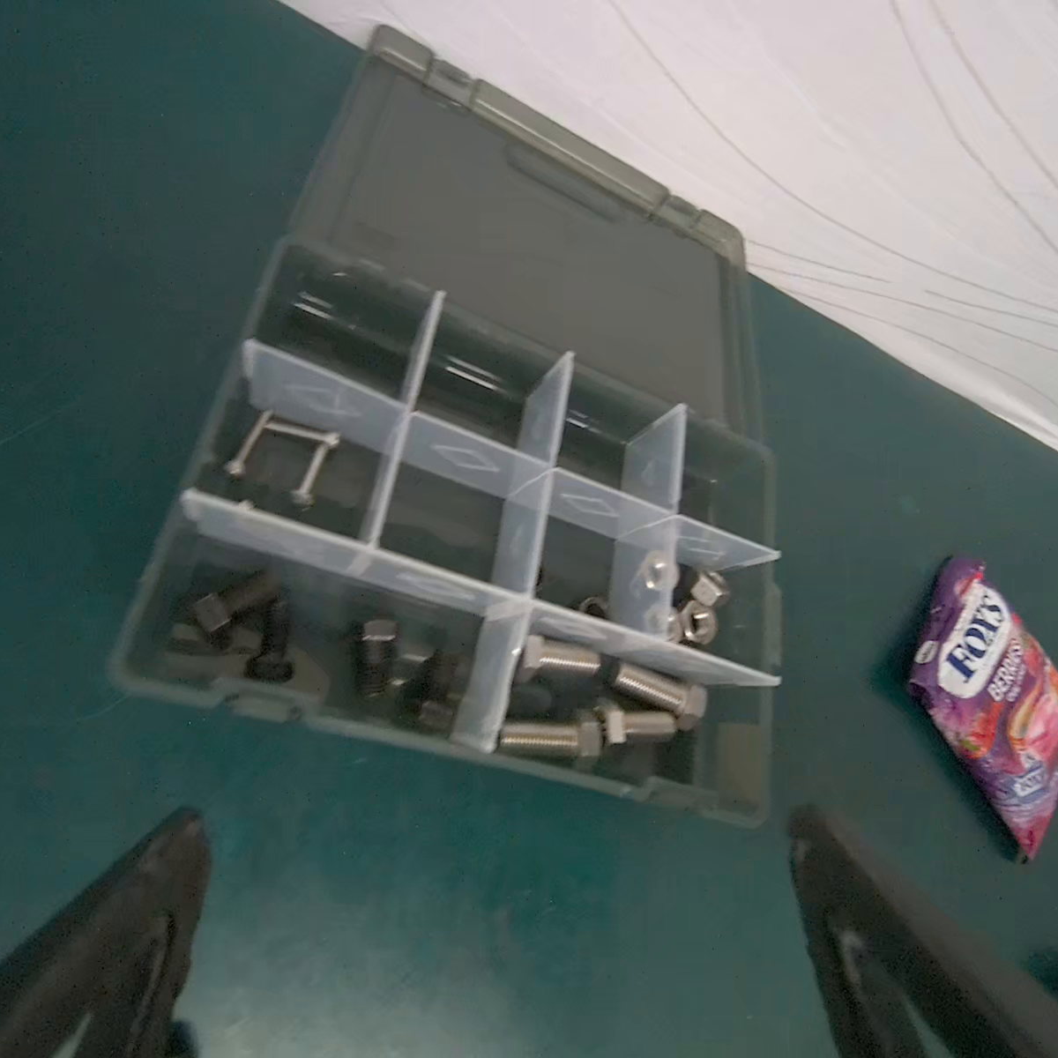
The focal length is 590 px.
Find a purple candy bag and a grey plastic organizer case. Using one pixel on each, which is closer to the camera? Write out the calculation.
Purple candy bag: pixel (986, 681), depth: about 40.8 cm
Grey plastic organizer case: pixel (527, 465), depth: about 28.4 cm
Compare the depths: 28.4 < 40.8
Answer: grey plastic organizer case
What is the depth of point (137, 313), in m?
0.29
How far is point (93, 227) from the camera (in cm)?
29.1
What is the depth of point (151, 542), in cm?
26.4
